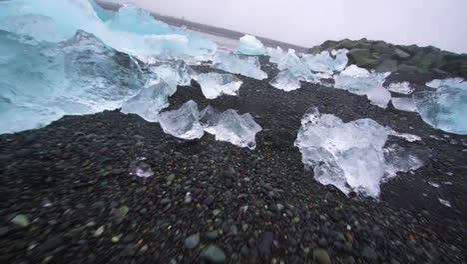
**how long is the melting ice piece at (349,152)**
0.51 m

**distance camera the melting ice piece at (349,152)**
0.89 m

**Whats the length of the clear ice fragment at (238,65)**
0.53 m

